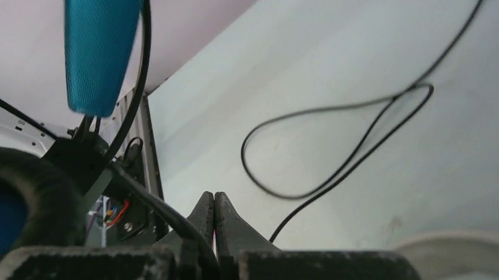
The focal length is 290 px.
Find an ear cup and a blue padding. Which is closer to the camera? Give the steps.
Ear cup: pixel (3, 198), depth ≈ 13.5 cm
Blue padding: pixel (100, 20), depth ≈ 16.7 cm
Depths: 13.5 < 16.7
Answer: ear cup
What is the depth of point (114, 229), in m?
0.517
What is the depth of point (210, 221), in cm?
10.0
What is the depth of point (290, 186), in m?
0.355
